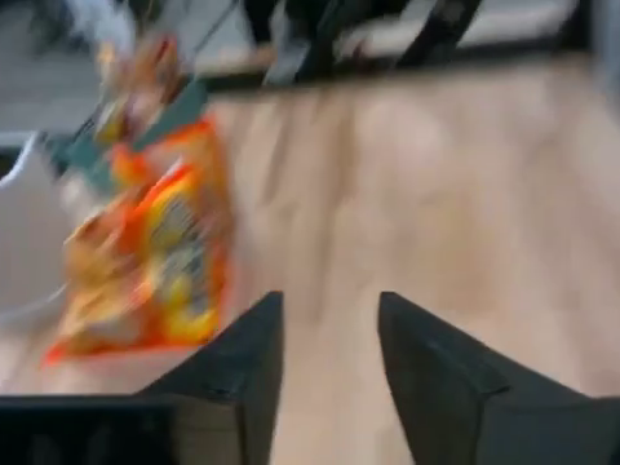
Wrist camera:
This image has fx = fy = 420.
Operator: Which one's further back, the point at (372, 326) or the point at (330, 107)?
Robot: the point at (330, 107)
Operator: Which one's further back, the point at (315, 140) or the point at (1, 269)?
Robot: the point at (315, 140)
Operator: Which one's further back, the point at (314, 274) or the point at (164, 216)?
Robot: the point at (314, 274)
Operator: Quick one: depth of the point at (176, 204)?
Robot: about 28.5 cm
